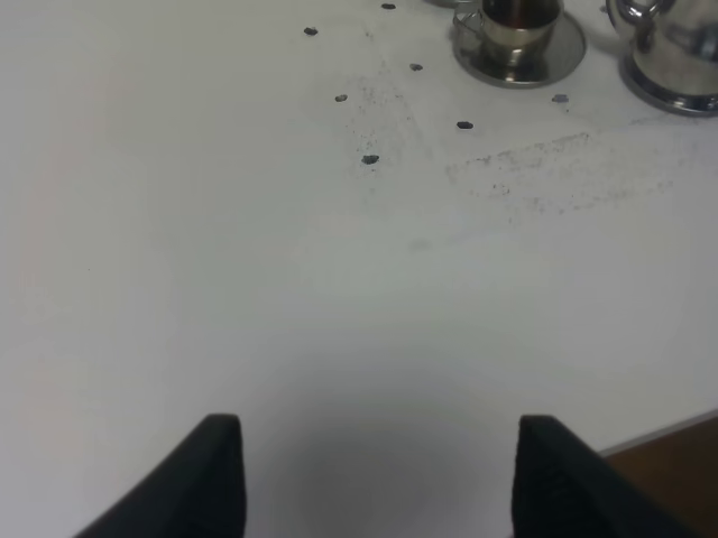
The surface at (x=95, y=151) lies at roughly 46 cm from the camera.
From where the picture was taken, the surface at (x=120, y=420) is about 36 cm away.
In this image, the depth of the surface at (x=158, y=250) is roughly 41 cm.
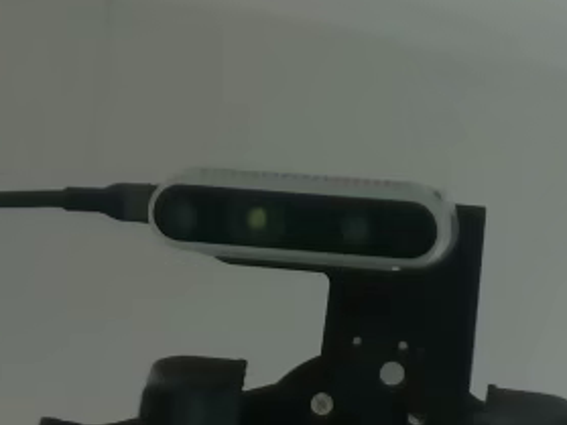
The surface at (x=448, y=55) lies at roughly 90 cm from the camera.
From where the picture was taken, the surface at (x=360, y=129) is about 90 cm away.
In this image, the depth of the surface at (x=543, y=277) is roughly 92 cm.
